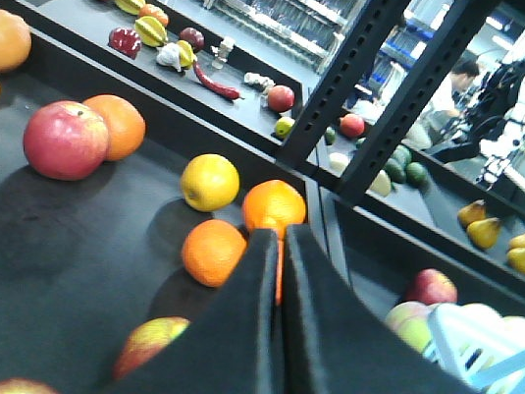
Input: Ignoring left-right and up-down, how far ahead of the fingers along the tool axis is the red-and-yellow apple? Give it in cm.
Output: 18.2 cm
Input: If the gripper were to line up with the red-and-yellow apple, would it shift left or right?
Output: left
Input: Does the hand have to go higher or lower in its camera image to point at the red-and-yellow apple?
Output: down
